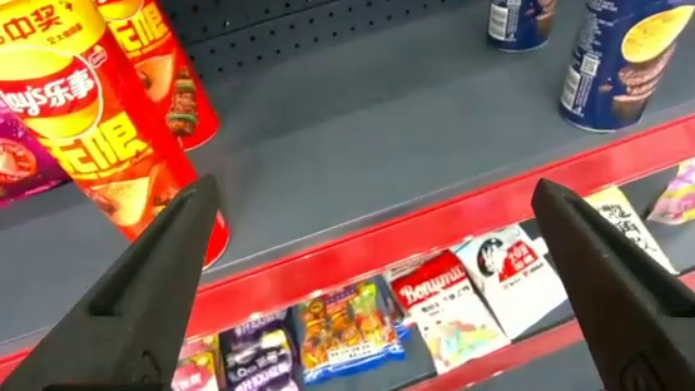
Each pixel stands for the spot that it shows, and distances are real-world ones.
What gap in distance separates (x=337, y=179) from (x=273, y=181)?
0.059 meters

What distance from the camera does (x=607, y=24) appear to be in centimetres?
28.9

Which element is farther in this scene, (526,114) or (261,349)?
(261,349)

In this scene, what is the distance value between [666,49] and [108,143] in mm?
371

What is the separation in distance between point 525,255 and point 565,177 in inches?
15.24

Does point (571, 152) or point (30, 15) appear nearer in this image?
point (30, 15)

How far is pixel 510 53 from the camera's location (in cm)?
43.7

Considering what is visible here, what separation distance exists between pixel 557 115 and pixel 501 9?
0.458 ft

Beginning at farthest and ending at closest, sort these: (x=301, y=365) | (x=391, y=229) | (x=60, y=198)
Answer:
1. (x=301, y=365)
2. (x=60, y=198)
3. (x=391, y=229)

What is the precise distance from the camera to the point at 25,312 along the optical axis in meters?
0.310

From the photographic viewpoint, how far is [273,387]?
617mm

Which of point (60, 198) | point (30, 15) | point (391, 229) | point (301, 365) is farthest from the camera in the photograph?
point (301, 365)

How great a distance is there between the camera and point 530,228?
0.756 m

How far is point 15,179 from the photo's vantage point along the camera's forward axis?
389mm

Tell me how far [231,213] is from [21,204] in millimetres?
246

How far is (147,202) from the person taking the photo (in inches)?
9.59

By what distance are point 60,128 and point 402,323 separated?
56.9 cm

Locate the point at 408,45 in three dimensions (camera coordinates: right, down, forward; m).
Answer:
(0.074, -0.178, 0.486)

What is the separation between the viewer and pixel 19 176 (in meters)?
0.386

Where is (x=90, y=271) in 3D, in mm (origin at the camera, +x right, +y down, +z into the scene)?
(-210, 62, 327)

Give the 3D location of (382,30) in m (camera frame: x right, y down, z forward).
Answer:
(0.046, -0.211, 0.525)

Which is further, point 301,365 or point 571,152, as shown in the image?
point 301,365

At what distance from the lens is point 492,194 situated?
0.317 m
